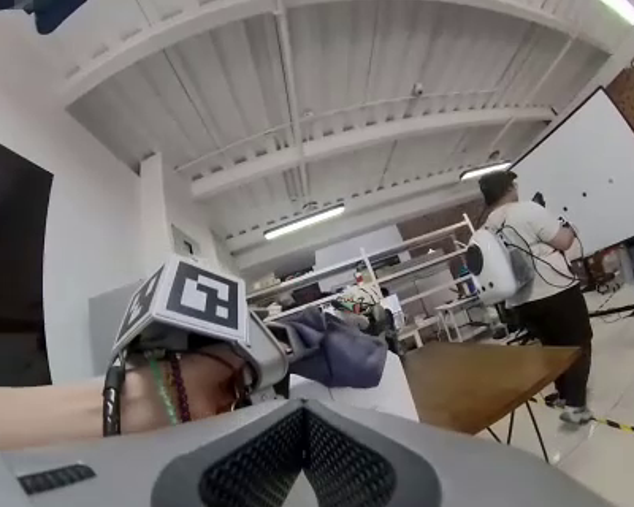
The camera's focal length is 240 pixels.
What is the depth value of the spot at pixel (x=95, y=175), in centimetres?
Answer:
It's about 118.5 centimetres away.
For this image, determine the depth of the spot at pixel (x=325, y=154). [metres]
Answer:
Roughly 2.521 metres.
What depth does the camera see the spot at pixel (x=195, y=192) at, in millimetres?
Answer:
Its depth is about 2363 millimetres.
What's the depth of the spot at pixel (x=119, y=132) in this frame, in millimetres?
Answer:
Roughly 1481 millimetres.
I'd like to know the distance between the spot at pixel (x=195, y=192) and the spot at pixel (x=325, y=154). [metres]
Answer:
Straight line: 1.454 metres.
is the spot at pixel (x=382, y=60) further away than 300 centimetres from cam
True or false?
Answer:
false
